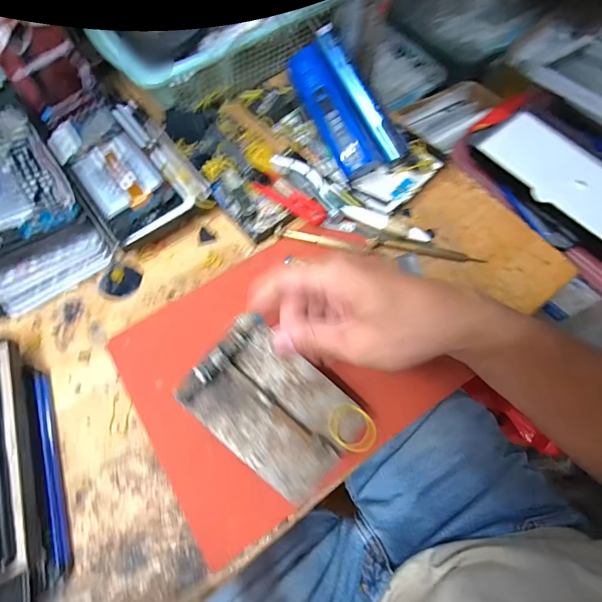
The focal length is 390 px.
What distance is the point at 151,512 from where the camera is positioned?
11.48 inches

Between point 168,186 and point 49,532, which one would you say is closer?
point 49,532

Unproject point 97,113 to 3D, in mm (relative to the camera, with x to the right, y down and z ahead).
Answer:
(-211, -194, 399)

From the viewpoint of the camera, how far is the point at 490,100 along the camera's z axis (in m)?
0.54

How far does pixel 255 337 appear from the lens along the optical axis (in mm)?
283

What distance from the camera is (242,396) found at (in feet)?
0.90

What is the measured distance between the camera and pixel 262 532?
0.949 feet

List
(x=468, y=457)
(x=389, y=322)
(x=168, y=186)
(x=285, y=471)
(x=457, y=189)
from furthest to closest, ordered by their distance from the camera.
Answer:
1. (x=468, y=457)
2. (x=457, y=189)
3. (x=168, y=186)
4. (x=285, y=471)
5. (x=389, y=322)

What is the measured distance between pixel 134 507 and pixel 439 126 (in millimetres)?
564

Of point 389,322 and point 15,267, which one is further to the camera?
point 15,267

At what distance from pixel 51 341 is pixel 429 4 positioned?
70.8 centimetres

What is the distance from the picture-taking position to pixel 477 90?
54.7cm

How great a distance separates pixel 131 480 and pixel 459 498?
338 millimetres

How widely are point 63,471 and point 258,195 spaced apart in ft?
0.98

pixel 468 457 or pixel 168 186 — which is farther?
pixel 468 457

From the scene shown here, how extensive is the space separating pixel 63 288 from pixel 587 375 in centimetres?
42.7

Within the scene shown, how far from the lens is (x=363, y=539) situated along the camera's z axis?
1.406 ft

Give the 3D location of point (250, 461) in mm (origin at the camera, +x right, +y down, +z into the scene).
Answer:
(-34, 110, 264)

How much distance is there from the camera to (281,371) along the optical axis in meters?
0.28

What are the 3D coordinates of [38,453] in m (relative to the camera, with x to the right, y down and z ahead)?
(-0.200, 0.116, 0.293)

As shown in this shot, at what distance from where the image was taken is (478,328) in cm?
22.9

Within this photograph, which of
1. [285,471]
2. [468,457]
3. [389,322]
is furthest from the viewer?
[468,457]

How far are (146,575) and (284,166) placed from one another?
359 mm
